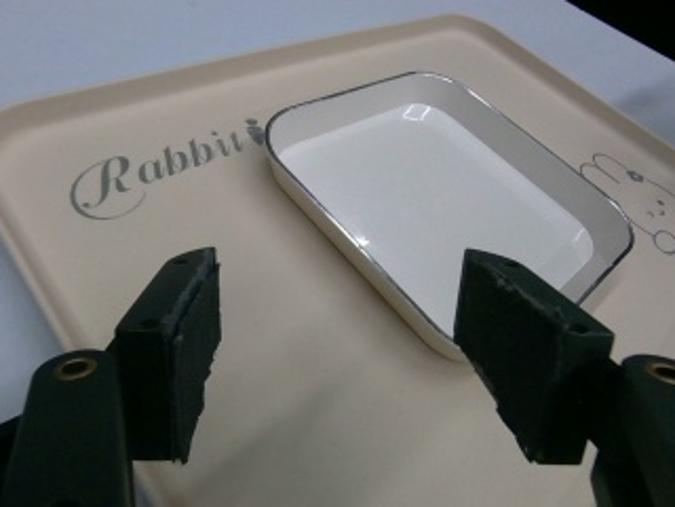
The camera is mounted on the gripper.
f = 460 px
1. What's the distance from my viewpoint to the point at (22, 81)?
0.221 meters
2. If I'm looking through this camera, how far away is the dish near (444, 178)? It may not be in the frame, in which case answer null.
0.261 meters
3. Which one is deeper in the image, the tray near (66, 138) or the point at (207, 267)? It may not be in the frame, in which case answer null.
the tray near (66, 138)
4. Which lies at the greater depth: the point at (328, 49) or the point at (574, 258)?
the point at (328, 49)
